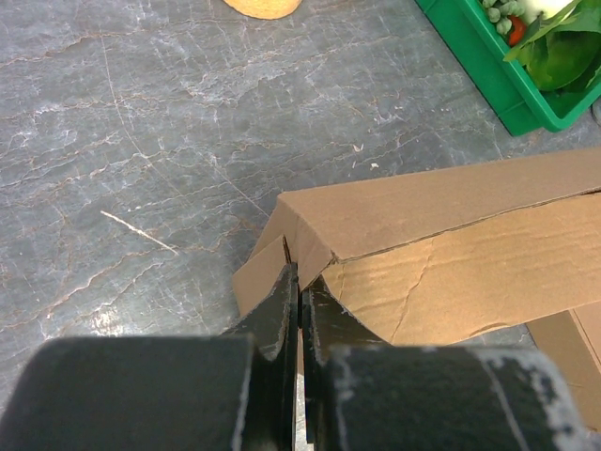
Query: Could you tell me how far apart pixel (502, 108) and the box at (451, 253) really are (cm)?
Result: Around 31 centimetres.
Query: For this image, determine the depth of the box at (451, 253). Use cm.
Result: Close to 21 centimetres.
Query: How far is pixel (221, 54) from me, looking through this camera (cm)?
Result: 35 centimetres, roughly.
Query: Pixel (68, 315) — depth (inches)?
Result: Depth: 11 inches.
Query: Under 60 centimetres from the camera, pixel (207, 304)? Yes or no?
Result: Yes.
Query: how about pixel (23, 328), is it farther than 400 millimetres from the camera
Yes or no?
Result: No.
